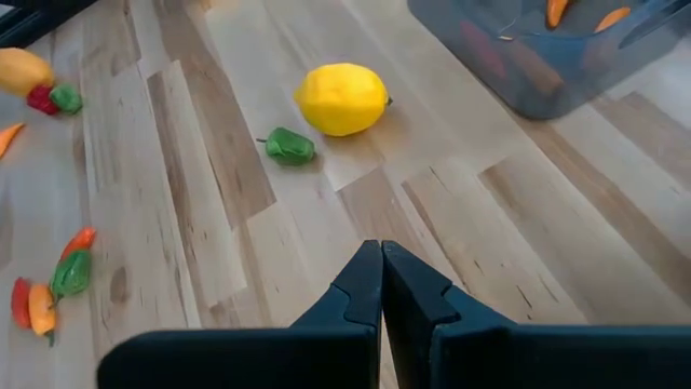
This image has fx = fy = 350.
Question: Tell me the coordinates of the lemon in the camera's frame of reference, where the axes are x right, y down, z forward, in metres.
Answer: (-0.008, -0.066, 0.238)

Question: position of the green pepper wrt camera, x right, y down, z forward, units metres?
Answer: (-0.048, -0.037, 0.267)

